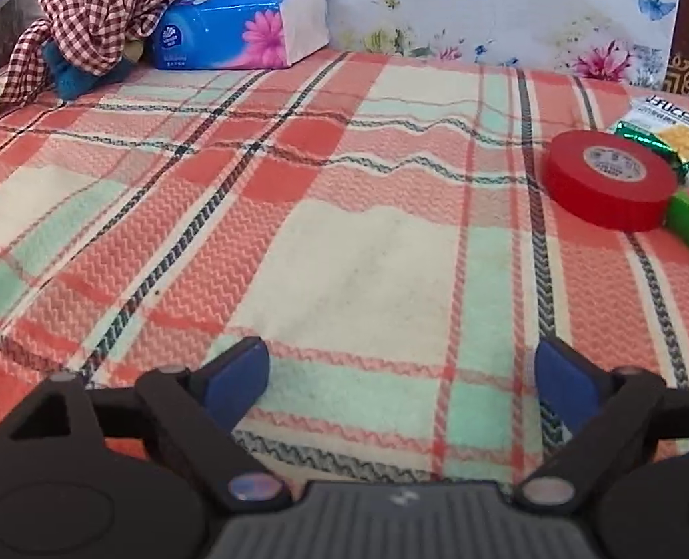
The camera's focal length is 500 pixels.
* **true distance pixel (x=627, y=232) to pixel (x=332, y=136):** 167 mm
* **pixel (x=494, y=546) range from camera:** 51 mm
* **viewer distance to pixel (x=118, y=355):** 160 mm
